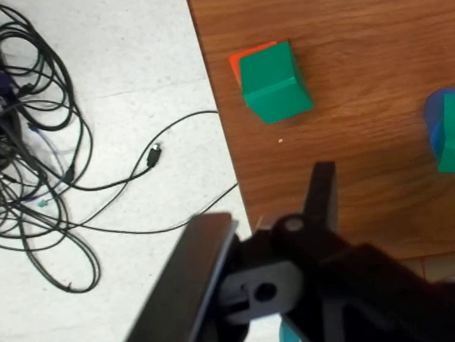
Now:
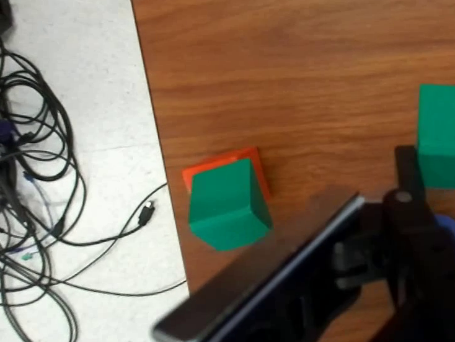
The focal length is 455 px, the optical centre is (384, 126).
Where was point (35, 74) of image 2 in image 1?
[25, 25]
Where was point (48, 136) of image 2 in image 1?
[48, 86]
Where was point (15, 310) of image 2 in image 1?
[37, 254]
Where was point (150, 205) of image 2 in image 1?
[156, 147]
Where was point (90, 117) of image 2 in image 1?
[87, 65]
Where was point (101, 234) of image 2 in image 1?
[112, 178]
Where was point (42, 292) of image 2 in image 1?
[61, 235]
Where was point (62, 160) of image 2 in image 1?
[64, 109]
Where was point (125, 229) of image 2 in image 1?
[135, 172]
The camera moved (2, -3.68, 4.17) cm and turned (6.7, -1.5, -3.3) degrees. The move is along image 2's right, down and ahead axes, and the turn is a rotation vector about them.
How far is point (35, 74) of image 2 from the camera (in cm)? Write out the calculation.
In image 1: (25, 25)
Lens distortion: small
With the camera's turn undone = (25, 25) rotated by (-6.7, 1.5, 3.3) degrees = (56, 62)
Parallax in x = 56 - 35 = 21 px
Pixels from centre = 56 - 384 = -328 px
Depth = (focal length × move right - pixels from centre × move ahead) / parallax = (455 × 2 - (-328) × 4.17) / 21 = (910 - (-1367.76)) / 21 = 2277.76 / 21 = 108.5 cm
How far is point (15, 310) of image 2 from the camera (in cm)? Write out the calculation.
In image 1: (37, 254)
Lens distortion: small
With the camera's turn undone = (37, 254) rotated by (-6.7, 1.5, 3.3) degrees = (34, 290)
Parallax in y = 290 - 310 = -20 px
Pixels from centre = 290 - 126 = 164 px
Depth = (focal length × move down - pixels from centre × move ahead) / parallax = (455 × (-3.68) - 164 × 4.17) / (-20) = (-1674.4 - 683.88) / (-20) = -2358.28 / (-20) = 117.9 cm
